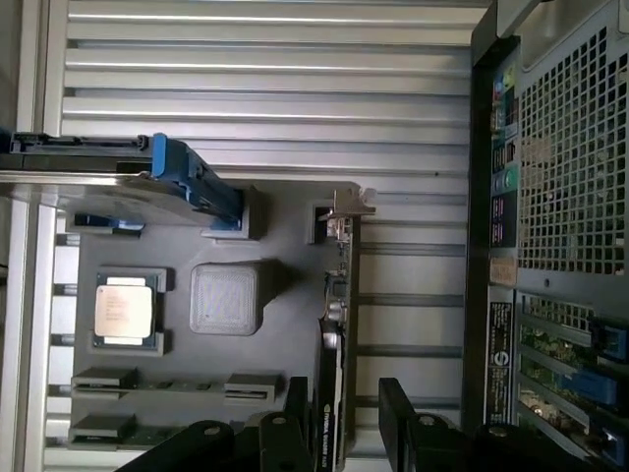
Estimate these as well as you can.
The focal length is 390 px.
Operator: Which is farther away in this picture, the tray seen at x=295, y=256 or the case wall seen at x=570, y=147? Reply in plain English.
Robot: Between the tray seen at x=295, y=256 and the case wall seen at x=570, y=147, the object deeper in the scene is the tray.
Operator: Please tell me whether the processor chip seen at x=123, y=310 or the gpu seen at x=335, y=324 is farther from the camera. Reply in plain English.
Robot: In terms of distance to the camera, between the processor chip seen at x=123, y=310 and the gpu seen at x=335, y=324 the larger belongs to the processor chip.
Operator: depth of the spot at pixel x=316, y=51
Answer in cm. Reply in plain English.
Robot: In camera coordinates, the spot at pixel x=316, y=51 has a depth of 31.0 cm.
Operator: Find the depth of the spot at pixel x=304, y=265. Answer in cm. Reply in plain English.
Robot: The distance between the lens and the spot at pixel x=304, y=265 is 29.8 cm.
